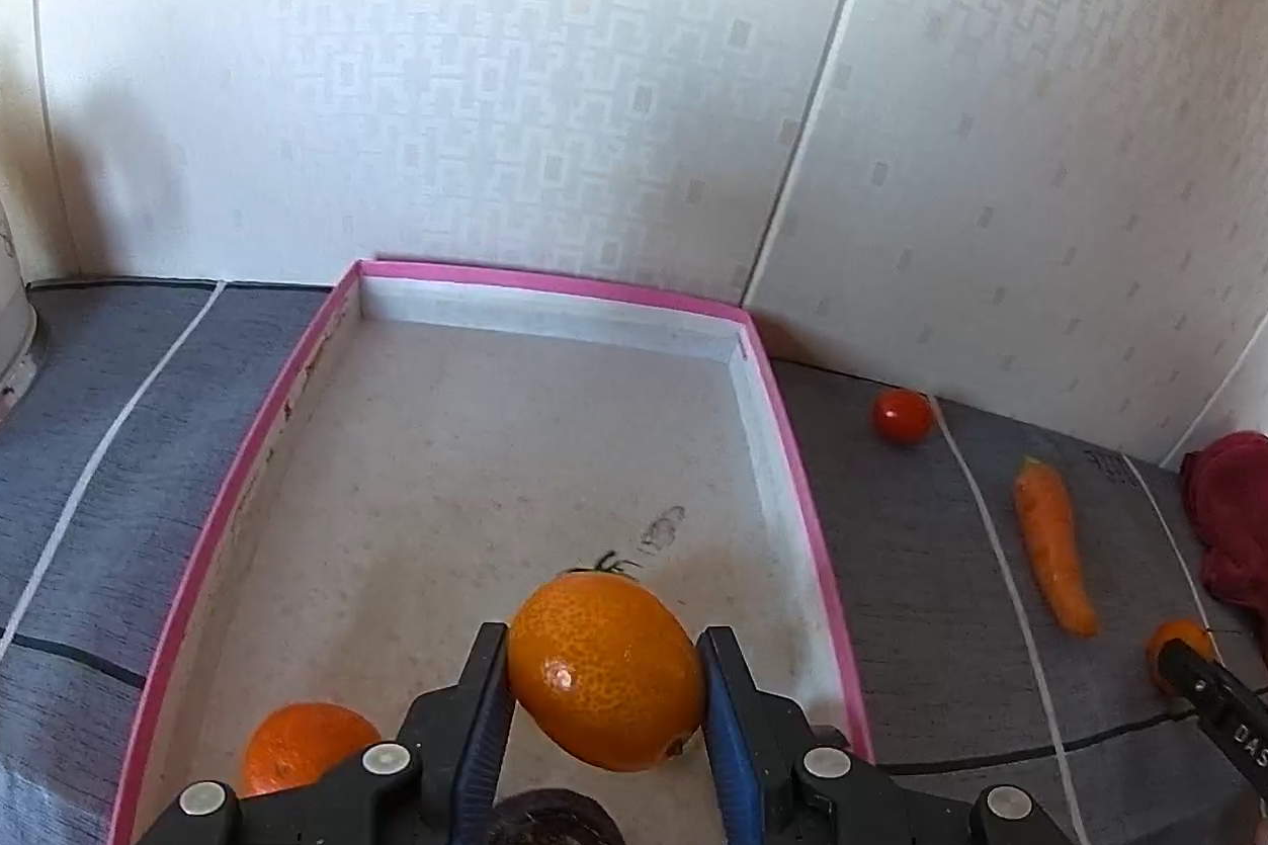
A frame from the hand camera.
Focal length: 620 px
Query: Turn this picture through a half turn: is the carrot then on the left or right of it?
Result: left
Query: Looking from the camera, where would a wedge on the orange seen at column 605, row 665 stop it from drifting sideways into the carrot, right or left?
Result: right
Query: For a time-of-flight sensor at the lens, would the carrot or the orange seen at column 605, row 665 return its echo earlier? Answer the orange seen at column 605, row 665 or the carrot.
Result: the orange
